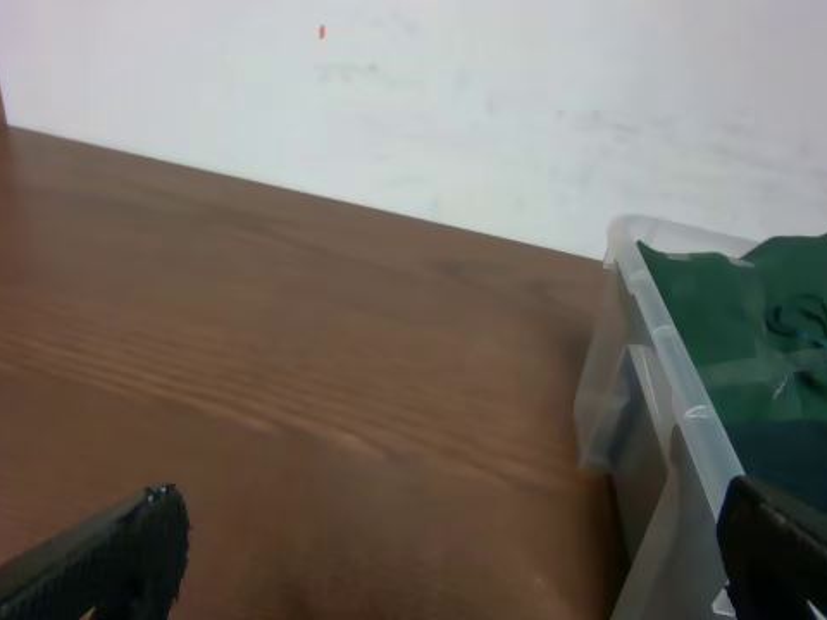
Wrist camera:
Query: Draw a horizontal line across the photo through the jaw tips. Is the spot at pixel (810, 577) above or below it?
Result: Below.
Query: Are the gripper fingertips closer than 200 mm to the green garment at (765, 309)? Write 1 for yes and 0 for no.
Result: 0
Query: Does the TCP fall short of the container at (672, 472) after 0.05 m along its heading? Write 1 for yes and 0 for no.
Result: 1
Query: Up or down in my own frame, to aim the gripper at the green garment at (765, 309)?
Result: Down.
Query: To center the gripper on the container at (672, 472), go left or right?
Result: Right.
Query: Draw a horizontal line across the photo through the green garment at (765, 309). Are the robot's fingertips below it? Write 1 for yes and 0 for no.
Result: 1.
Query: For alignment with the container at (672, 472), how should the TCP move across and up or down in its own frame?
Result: 88 mm right, 74 mm down.
